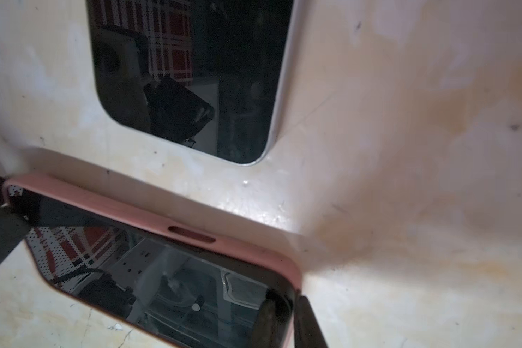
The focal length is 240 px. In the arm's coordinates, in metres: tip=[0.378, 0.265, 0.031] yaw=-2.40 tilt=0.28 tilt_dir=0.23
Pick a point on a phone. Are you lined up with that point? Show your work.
Phone: pixel (185, 282)
Where the gripper would land: (285, 309)
Gap right in the image ≈ -0.051 m
Gap up in the image ≈ -0.002 m
Image right, in the arm's axes = (cos(yaw), sin(yaw)) = (cos(-2.40), sin(-2.40)) = (-0.737, -0.675)
Image up, in the arm's axes = (-sin(yaw), cos(yaw)) = (0.675, -0.737)
Move = gap right × image right + gap up × image up = -0.051 × (-0.737, -0.675) + (-0.002) × (0.675, -0.737) = (0.036, 0.036) m
New position = tip + move = (0.378, 0.265) + (0.036, 0.036) = (0.414, 0.301) m
Length of the move = √(0.036² + 0.036²) = 0.051 m
Lined up (within 0.02 m)? 0.051 ≥ 0.02, so no
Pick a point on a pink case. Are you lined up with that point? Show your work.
Pink case: pixel (34, 182)
Where the gripper would land: (285, 309)
Gap right in the image ≈ -0.123 m
Gap up in the image ≈ 0.042 m
Image right, in the arm's axes = (cos(yaw), sin(yaw)) = (cos(-2.40), sin(-2.40)) = (-0.737, -0.675)
Image up, in the arm's axes = (-sin(yaw), cos(yaw)) = (0.675, -0.737)
Move = gap right × image right + gap up × image up = -0.123 × (-0.737, -0.675) + 0.042 × (0.675, -0.737) = (0.119, 0.052) m
New position = tip + move = (0.378, 0.265) + (0.119, 0.052) = (0.497, 0.317) m
Length of the move = √(0.119² + 0.052²) = 0.130 m
Lined up (within 0.02 m)? 0.130 ≥ 0.02, so no
